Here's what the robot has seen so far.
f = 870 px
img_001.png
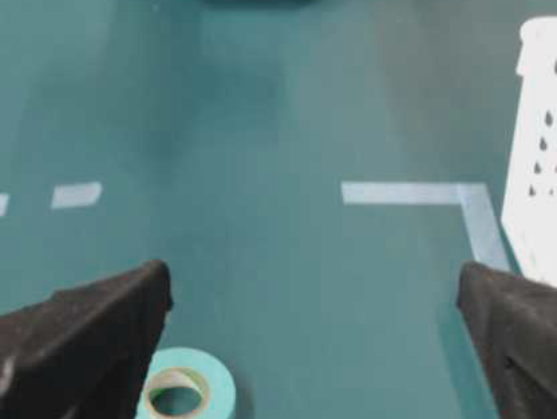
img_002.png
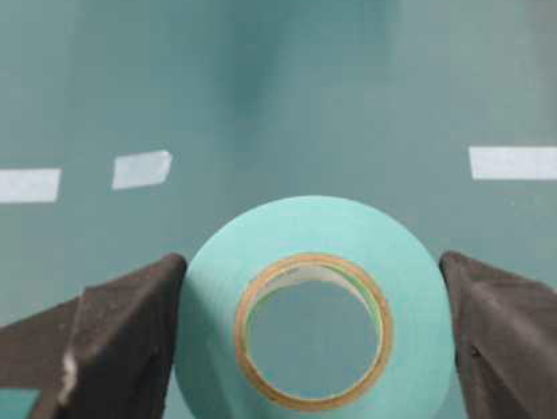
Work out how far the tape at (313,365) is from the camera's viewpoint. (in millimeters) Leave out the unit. 359
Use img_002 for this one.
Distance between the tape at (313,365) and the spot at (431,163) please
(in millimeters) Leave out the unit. 115
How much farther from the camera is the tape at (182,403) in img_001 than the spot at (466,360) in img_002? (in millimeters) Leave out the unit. 264
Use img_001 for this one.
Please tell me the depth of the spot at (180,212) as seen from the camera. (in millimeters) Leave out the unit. 496
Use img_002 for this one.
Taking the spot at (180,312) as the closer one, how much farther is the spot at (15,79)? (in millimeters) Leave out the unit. 293
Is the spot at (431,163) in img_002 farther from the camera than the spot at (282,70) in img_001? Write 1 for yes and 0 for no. 0
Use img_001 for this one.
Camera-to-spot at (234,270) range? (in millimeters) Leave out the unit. 464
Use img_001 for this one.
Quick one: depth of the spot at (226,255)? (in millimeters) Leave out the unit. 472
